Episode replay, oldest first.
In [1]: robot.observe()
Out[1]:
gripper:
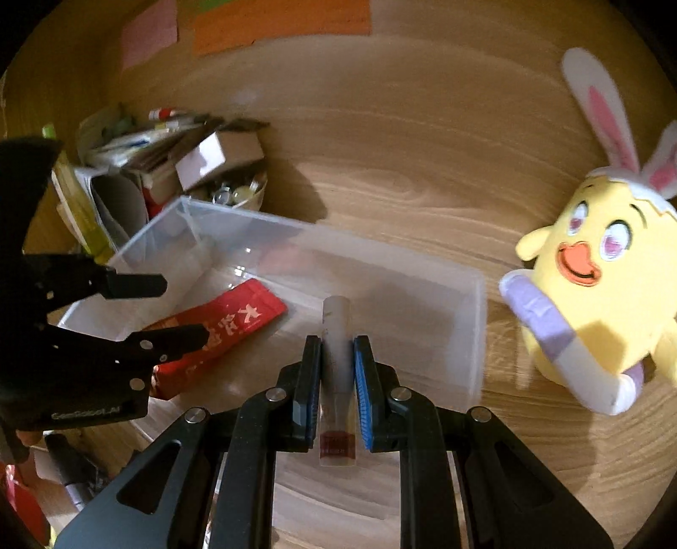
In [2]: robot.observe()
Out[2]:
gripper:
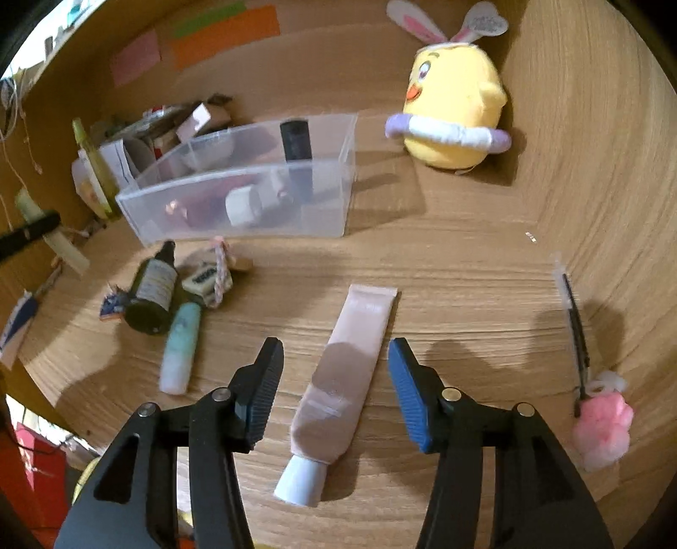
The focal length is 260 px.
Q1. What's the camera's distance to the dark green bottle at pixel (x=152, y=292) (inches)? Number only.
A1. 6.3

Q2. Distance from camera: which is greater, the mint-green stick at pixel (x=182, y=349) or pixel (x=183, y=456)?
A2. mint-green stick at pixel (x=182, y=349)

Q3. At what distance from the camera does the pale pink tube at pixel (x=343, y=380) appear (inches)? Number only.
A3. 5.2

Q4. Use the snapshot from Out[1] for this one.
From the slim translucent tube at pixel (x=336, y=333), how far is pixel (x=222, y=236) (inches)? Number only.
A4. 6.0

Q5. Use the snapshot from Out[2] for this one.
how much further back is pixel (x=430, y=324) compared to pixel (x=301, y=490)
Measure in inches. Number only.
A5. 2.8

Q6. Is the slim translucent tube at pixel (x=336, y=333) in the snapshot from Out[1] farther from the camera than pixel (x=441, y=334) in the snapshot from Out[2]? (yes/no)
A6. no

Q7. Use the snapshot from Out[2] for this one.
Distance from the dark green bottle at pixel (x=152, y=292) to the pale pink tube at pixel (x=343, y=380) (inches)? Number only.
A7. 5.9

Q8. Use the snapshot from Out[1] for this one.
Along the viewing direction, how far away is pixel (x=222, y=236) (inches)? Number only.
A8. 8.6

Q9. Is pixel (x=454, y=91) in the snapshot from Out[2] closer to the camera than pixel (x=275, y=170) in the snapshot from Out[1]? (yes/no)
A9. yes

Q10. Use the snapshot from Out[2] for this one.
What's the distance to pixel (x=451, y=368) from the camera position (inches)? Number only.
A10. 5.4

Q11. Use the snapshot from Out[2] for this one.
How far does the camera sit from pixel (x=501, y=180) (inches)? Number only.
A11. 11.0

